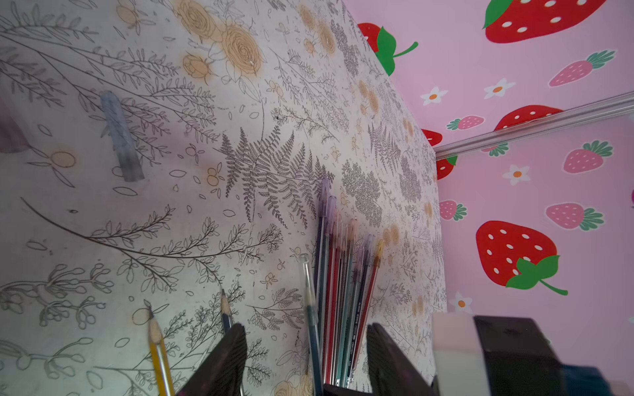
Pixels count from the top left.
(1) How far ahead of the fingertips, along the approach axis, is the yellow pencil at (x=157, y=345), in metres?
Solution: about 0.019 m
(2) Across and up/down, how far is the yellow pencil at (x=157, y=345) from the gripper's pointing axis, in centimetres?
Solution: left 9.0 cm, down 4.0 cm
